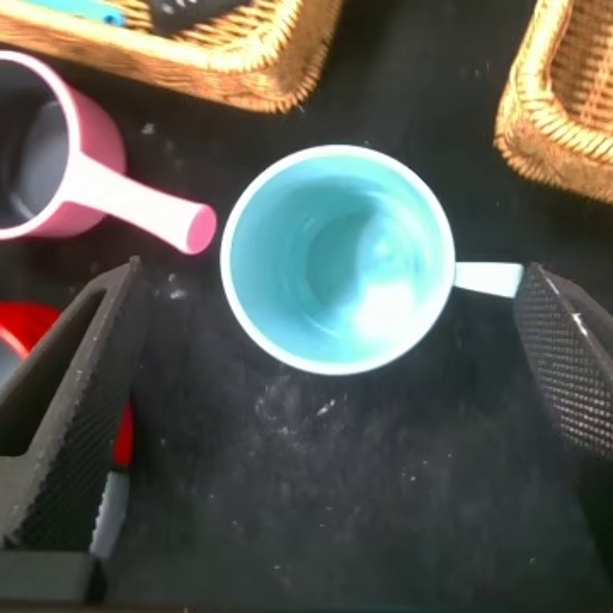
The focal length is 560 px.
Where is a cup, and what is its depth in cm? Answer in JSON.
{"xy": [341, 256], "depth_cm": 27.9}
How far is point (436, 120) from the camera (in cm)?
26.8
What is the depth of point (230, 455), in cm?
30.4
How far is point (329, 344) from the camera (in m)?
0.231
